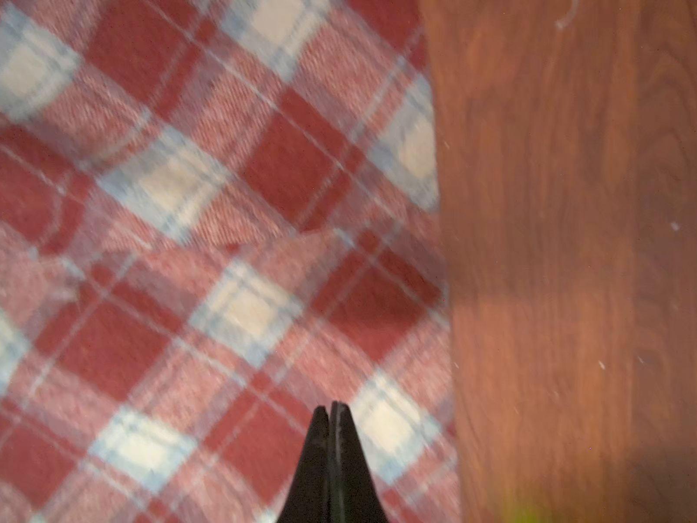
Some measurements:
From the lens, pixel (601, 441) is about 177 mm away.
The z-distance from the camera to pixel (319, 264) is 153 mm.
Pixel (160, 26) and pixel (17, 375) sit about 180 mm from each other.
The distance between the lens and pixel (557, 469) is 177 mm.
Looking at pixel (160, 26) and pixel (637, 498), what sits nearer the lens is pixel (160, 26).
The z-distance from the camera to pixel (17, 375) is 147 mm.
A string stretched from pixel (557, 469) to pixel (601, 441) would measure 29 mm.
